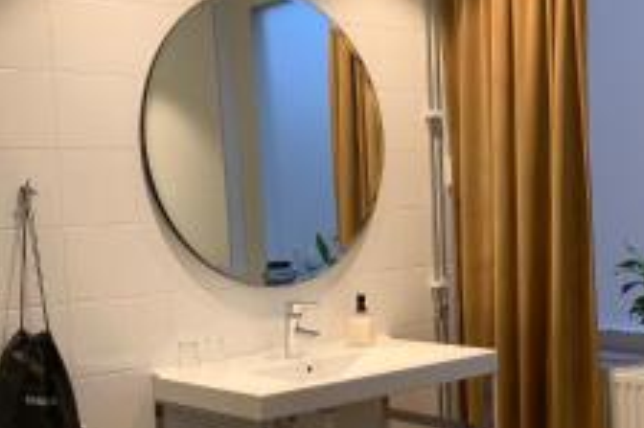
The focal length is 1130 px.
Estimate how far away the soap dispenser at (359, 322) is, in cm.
369.2
